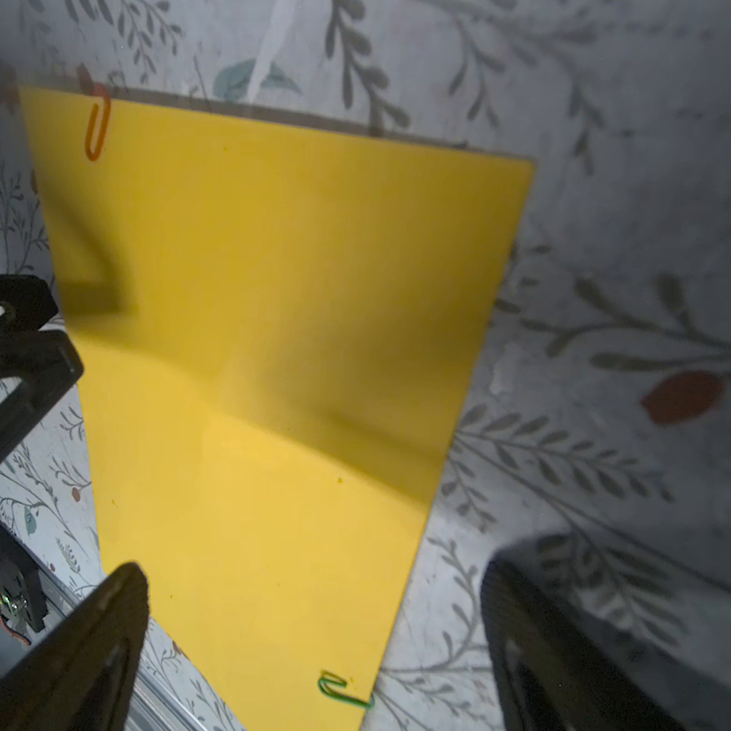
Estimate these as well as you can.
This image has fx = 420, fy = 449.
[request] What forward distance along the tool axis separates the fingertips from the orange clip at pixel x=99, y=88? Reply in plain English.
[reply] Counting only the direction the gripper points, the orange clip at pixel x=99, y=88 is ahead of the jaw tips by 7.3cm.
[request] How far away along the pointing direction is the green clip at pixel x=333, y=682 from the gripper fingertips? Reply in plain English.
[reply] Along the gripper's pointing direction, the green clip at pixel x=333, y=682 lies ahead of the fingertips by 1.6cm.
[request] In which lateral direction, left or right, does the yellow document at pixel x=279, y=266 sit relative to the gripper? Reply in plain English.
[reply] Compared with the jaws, the yellow document at pixel x=279, y=266 is off to the left.
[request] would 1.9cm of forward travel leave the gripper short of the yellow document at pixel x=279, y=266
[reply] yes
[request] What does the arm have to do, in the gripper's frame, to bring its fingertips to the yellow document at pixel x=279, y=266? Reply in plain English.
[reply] The hand-frame displacement from the fingertips to the yellow document at pixel x=279, y=266 is 1.1cm to the left, 5.9cm up and 3.6cm forward.
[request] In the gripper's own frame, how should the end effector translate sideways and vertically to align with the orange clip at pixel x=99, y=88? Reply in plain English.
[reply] To center the orange clip at pixel x=99, y=88 on the tool axis, the gripper moves 6.4cm to the left and 9.6cm up.
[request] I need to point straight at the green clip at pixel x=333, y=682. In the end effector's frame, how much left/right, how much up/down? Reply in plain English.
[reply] The alignment correction needed for the green clip at pixel x=333, y=682 in the gripper's own frame is 0.3cm to the right and 6.6cm down.
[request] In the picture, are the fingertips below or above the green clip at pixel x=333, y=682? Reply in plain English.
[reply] The fingertips appear above the green clip at pixel x=333, y=682 in the picture.
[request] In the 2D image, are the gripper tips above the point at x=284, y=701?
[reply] Yes.
